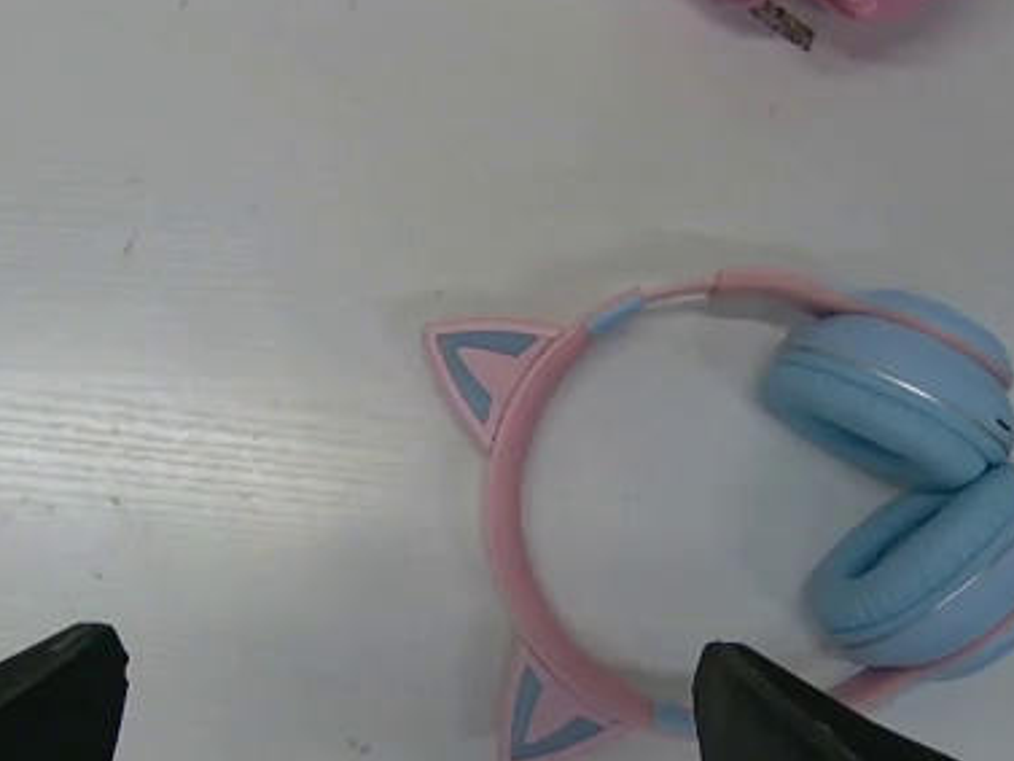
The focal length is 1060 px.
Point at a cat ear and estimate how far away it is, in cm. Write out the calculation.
Pixel: (480, 358)
Opposite edges: (429, 331), (518, 386)
Span in pixels = sqrt((518 - 429)^2 + (386 - 331)^2) = 105 px
Actual span: about 4.0 cm
Depth = focal length * actual span / span in pixels = 1060 * 4.0 / 105 = 40.4 cm
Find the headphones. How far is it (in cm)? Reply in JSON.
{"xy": [891, 380], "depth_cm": 35.8}
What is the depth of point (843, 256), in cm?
43.2
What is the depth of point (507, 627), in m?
0.420
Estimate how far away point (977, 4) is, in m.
0.436
